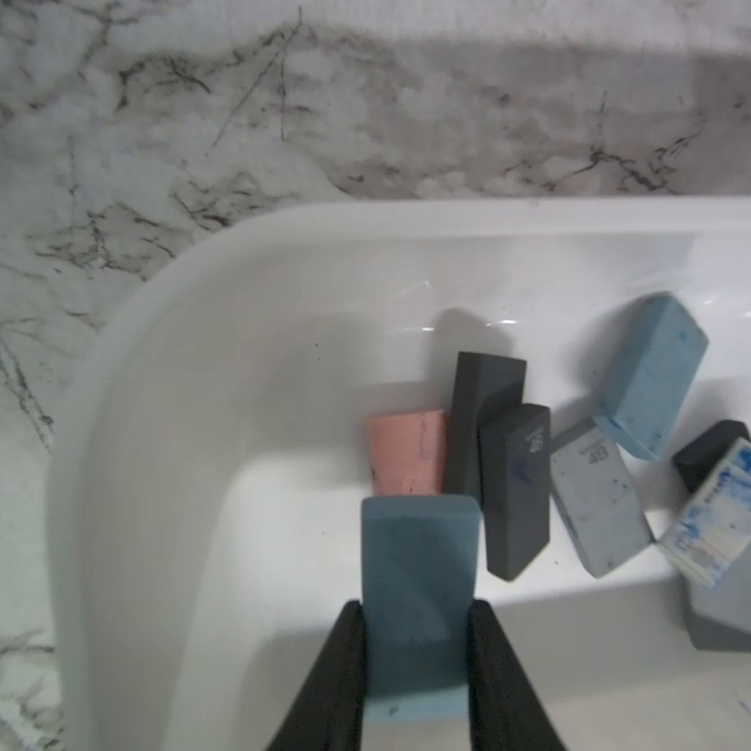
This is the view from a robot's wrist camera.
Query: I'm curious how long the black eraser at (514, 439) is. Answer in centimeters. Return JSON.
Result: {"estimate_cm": 4.7}
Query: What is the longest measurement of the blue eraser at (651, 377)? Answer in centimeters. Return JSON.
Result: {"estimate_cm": 4.6}
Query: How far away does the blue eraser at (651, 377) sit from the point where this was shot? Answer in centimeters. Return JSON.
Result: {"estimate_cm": 12.8}
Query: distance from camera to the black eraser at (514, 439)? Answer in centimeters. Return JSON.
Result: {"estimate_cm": 11.7}
